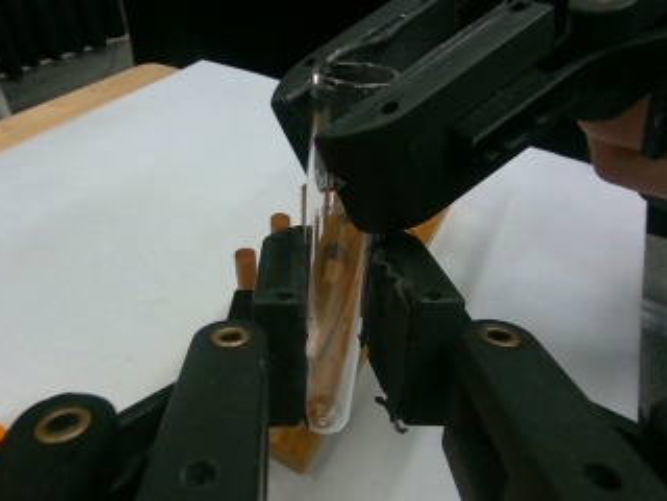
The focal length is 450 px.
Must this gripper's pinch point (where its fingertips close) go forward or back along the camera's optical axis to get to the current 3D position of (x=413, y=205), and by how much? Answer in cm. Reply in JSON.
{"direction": "back", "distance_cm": 3.5}

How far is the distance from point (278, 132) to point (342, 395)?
0.371 meters

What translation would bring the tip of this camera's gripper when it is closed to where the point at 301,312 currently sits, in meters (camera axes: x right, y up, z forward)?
(-0.006, -0.004, -0.037)

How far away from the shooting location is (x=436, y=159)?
7.5 cm

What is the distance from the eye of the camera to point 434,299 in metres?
0.076

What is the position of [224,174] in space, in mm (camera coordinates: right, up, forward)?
(-93, 64, 375)

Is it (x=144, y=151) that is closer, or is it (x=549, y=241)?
(x=549, y=241)

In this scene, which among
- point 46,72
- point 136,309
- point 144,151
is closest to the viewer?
point 136,309

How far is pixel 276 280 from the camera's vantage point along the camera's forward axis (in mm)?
82

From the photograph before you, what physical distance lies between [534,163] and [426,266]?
1.295 feet

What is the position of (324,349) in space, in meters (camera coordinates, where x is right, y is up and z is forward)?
(-0.002, -0.021, 0.096)

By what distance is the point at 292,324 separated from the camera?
0.076m

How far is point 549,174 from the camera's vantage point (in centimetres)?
42.2

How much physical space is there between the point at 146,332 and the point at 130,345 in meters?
0.011

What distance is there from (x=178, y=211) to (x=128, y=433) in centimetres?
29.0

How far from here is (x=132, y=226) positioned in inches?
12.42

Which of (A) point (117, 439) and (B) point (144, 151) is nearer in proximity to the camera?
(A) point (117, 439)

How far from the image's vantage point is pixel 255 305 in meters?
0.075

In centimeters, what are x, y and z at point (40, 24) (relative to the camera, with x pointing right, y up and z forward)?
(-130.1, 100.9, 188.8)

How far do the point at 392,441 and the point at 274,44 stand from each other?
1103mm

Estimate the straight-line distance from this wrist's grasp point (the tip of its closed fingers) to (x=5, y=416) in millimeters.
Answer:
196

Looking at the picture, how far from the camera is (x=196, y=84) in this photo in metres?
0.511

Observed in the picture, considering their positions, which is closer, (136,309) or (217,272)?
(136,309)

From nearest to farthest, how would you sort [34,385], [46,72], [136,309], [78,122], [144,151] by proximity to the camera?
[34,385] < [136,309] < [144,151] < [78,122] < [46,72]

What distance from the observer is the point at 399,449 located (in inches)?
8.42

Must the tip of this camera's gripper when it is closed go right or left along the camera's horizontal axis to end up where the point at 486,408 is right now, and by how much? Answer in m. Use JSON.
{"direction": "right", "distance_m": 0.020}
